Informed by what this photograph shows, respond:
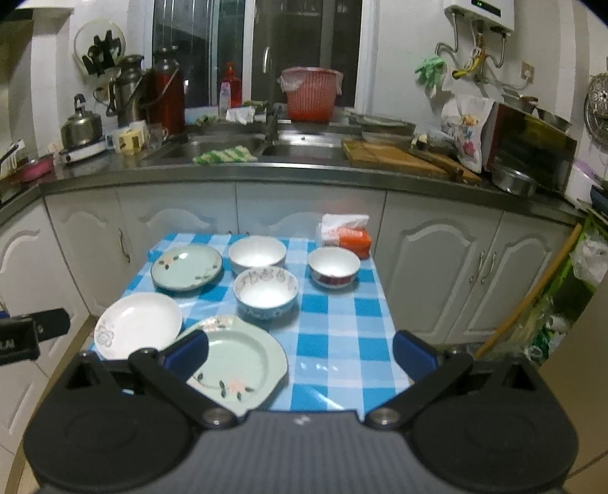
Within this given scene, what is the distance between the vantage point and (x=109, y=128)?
3.060 ft

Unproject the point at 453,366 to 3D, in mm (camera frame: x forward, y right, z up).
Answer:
(74, 46, -31)

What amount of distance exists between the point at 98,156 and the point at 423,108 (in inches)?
54.39

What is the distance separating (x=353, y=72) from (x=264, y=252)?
987 millimetres

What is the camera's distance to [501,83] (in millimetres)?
840

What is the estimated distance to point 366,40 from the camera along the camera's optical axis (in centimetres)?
93.0

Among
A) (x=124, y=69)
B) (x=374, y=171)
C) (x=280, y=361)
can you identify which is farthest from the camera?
(x=124, y=69)

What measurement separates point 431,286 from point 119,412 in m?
0.97

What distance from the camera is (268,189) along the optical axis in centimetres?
71.9

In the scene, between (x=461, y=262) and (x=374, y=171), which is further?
(x=461, y=262)

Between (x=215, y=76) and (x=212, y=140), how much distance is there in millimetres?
392

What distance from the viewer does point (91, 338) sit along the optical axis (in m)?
1.06

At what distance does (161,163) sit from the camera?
68.7cm

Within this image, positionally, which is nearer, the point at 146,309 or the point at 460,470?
the point at 460,470

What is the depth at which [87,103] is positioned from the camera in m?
0.91

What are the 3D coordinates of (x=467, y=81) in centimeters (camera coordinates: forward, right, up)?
(88.1, 71.9, 80.3)

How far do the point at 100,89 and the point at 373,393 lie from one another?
5.272 feet

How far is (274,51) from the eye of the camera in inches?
39.59

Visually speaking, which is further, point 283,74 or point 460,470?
point 283,74

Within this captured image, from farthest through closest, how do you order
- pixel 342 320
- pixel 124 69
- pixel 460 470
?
pixel 124 69
pixel 342 320
pixel 460 470

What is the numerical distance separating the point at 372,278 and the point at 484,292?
0.58m

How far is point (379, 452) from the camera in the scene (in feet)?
0.14

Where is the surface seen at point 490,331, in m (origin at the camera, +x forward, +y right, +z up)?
(1.030, 0.832, -0.294)
